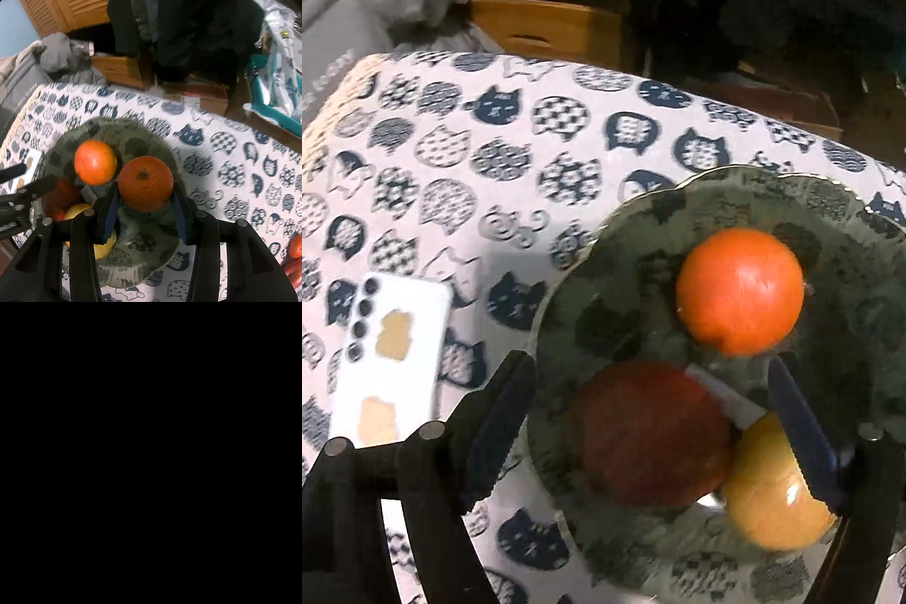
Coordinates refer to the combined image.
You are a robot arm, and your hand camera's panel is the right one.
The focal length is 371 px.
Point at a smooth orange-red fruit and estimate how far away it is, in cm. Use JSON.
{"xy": [740, 290], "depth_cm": 17.0}
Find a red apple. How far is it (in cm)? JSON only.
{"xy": [652, 434], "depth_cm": 13.3}
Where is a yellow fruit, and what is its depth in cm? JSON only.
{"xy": [774, 489], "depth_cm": 12.3}
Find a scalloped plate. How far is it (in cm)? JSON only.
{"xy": [881, 235], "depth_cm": 19.6}
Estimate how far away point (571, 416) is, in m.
0.158
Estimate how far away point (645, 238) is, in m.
0.227
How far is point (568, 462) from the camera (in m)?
0.153
